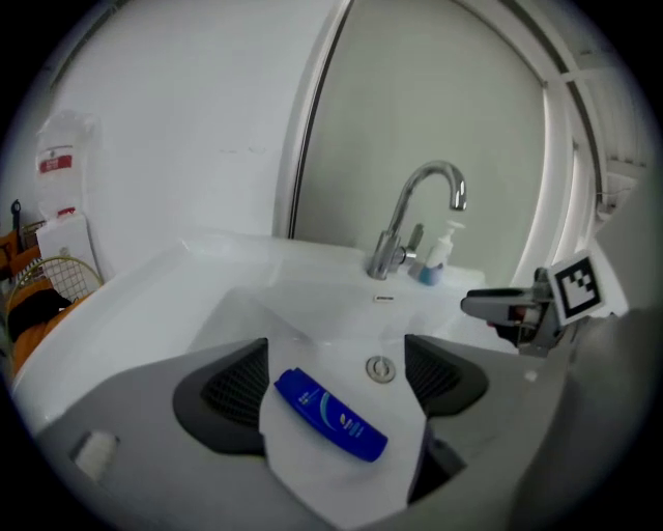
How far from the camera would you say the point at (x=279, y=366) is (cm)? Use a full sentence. The point at (x=279, y=366) appears at a camera distance of 24.0 cm.
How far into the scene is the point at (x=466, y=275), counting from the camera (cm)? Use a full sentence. The point at (x=466, y=275) lies at roughly 45.9 cm from the camera.
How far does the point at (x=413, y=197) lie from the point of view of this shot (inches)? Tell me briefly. The point at (x=413, y=197) is at a depth of 19.0 in.
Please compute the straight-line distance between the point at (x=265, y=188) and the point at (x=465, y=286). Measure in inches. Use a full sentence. The segment joining the point at (x=265, y=188) and the point at (x=465, y=286) has a length of 26.1 in.
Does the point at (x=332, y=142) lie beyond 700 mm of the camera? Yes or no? no
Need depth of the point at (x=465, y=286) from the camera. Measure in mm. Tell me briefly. The depth of the point at (x=465, y=286) is 442 mm.
